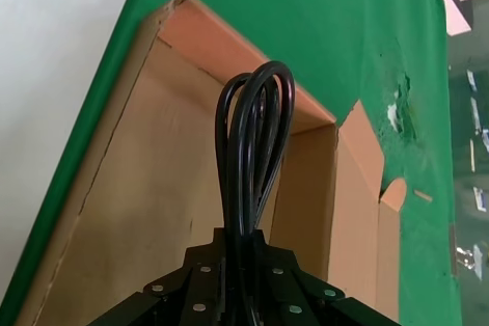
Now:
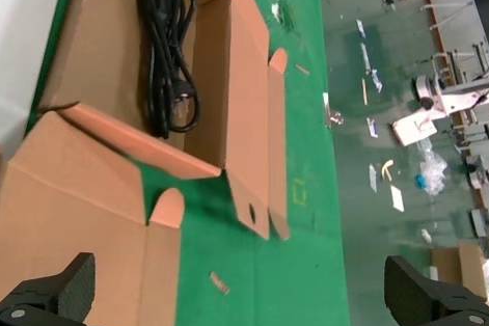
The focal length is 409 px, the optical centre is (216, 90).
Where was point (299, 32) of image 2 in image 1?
[422, 142]
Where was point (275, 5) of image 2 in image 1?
[392, 107]
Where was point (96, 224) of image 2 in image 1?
out of view
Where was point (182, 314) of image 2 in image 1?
out of view
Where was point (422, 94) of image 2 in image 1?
out of view
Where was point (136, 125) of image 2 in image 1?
out of view
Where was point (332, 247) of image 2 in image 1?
out of view
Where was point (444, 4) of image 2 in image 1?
out of view
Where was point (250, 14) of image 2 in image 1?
[363, 144]
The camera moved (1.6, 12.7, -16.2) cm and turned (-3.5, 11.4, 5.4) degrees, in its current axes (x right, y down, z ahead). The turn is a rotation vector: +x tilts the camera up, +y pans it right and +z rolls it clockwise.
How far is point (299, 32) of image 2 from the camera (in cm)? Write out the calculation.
Same point in image 1: (422, 142)
Lens distortion: small
Corrected for the turn = (422, 142) rotated by (3.5, -11.4, -5.4) degrees = (330, 99)
Shift in y = 99 - 32 = 67 px
Pixels from centre = 99 - 90 = 9 px
Depth = (focal length · move down - pixels from centre · move ahead) / shift = (409 · 12.7 - 9 · (-16.2)) / 67 = (5194.3 - (-145.8)) / 67 = 5340.1 / 67 = 79.7 cm
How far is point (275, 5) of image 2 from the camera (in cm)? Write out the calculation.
Same point in image 1: (392, 107)
Lens distortion: small
Corrected for the turn = (392, 107) rotated by (3.5, -11.4, -5.4) degrees = (302, 70)
Shift in y = 70 - 5 = 65 px
Pixels from centre = 70 - 90 = -20 px
Depth = (focal length · move down - pixels from centre · move ahead) / shift = (409 · 12.7 - (-20) · (-16.2)) / 65 = (5194.3 - 324) / 65 = 4870.3 / 65 = 74.9 cm
